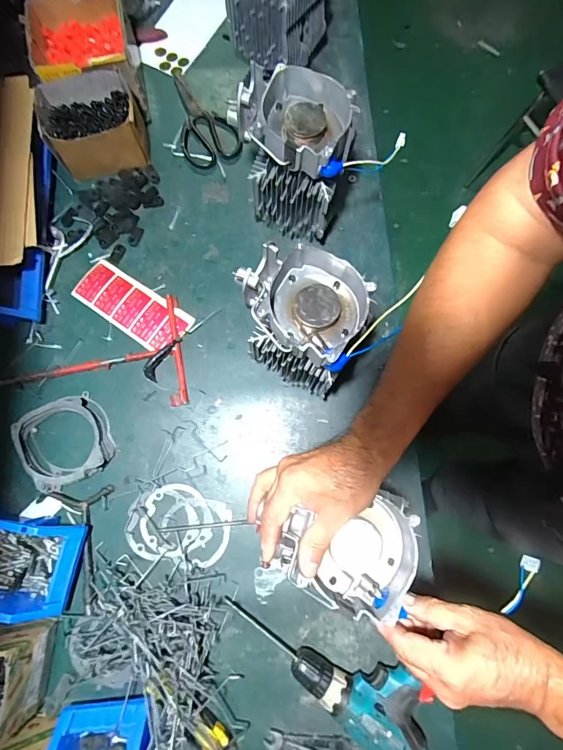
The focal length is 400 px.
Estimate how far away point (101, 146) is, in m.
0.606
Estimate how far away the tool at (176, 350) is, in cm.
62.1
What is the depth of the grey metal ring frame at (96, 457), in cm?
58.5
